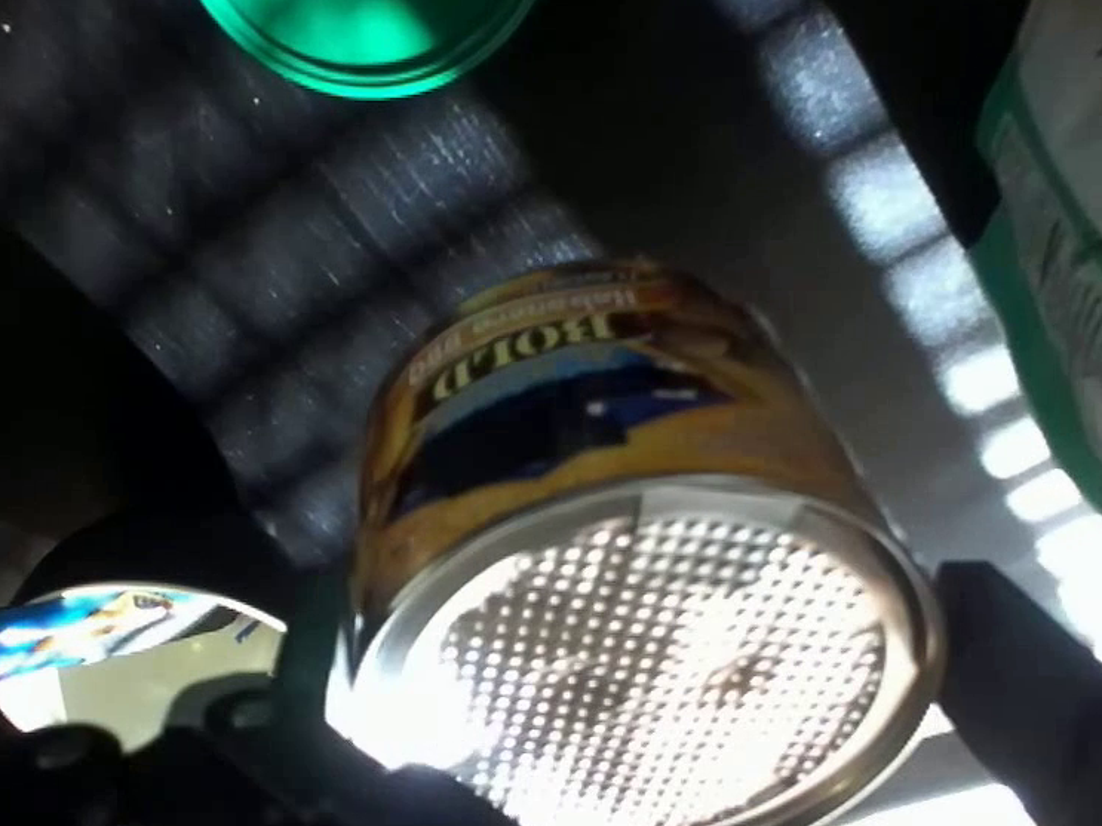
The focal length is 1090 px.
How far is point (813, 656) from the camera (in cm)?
14.8
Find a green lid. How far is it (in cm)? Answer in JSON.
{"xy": [378, 8], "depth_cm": 25.8}
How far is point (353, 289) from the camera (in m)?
0.323
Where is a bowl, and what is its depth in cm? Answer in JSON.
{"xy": [163, 690], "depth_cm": 39.7}
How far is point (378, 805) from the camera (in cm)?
9.3
